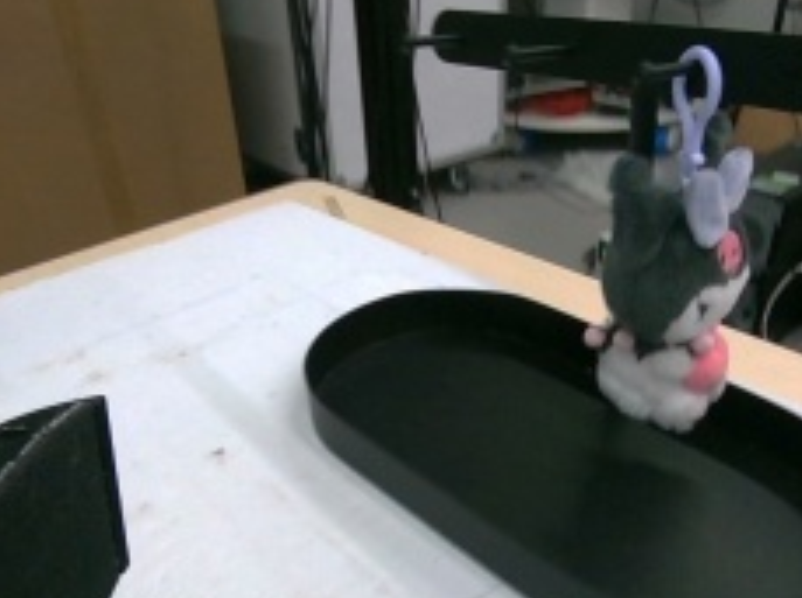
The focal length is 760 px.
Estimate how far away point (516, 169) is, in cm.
272.6
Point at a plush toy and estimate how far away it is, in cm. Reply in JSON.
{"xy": [674, 278], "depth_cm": 30.3}
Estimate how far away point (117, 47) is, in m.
1.781
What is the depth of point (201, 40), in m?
1.887
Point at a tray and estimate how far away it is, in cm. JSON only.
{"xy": [660, 533], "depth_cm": 33.5}
